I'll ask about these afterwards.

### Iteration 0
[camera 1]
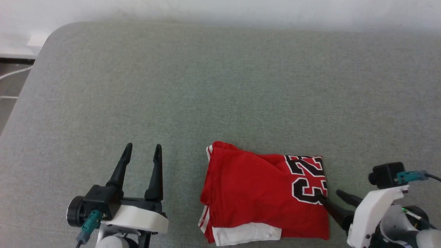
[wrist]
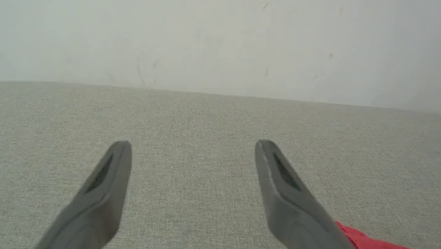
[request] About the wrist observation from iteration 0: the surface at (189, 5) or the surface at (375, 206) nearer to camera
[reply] surface at (375, 206)
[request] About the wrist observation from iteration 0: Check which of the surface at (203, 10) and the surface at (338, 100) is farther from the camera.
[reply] surface at (338, 100)

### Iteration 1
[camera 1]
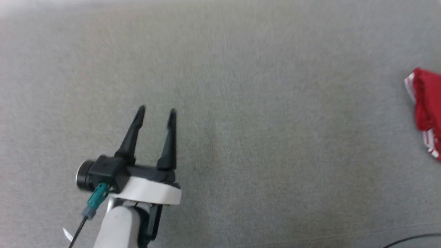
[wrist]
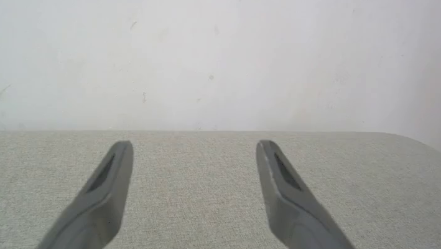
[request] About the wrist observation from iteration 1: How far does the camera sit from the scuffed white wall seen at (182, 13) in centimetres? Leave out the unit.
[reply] 50
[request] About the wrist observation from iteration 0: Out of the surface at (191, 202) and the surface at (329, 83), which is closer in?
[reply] surface at (191, 202)
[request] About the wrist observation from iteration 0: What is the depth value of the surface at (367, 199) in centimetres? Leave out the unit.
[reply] 29
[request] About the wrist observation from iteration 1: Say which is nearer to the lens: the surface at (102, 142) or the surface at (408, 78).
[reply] surface at (102, 142)
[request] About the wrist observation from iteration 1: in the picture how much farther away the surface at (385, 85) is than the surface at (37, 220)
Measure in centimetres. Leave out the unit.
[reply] 50
